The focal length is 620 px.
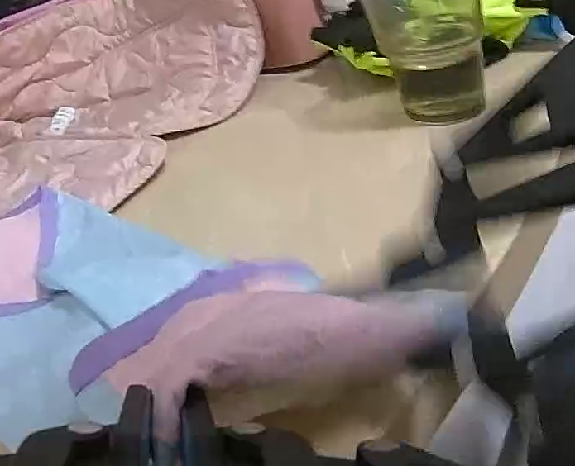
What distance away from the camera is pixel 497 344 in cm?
16.5

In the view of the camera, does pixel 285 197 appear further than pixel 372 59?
No

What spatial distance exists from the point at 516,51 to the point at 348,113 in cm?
16.6

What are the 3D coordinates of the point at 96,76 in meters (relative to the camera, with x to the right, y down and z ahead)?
(-0.227, -0.192, 0.711)

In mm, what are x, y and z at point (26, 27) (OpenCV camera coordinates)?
(-312, -258, 688)

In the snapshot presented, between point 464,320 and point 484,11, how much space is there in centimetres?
38.9

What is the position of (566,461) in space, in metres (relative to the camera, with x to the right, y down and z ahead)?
(0.078, 0.060, 0.148)

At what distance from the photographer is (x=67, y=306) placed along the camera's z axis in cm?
33.1

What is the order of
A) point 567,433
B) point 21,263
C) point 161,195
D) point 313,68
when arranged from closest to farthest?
point 567,433 < point 21,263 < point 161,195 < point 313,68

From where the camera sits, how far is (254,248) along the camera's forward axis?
1.152 ft

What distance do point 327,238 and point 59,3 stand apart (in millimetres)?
552

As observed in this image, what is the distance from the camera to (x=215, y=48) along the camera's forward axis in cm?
61.3

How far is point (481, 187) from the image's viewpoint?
0.177 meters

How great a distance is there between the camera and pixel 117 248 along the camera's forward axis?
1.192ft

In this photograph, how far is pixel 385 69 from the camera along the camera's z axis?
487 millimetres

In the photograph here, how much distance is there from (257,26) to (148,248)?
0.314 m

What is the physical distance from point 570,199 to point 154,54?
0.580 metres

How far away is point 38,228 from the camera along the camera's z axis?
40.3 centimetres

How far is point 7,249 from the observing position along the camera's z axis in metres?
0.392

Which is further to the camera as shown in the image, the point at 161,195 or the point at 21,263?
the point at 161,195

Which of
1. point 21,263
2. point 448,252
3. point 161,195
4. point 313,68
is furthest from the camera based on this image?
point 313,68

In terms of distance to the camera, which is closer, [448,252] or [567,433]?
[567,433]

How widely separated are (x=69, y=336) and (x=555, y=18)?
45.4 cm
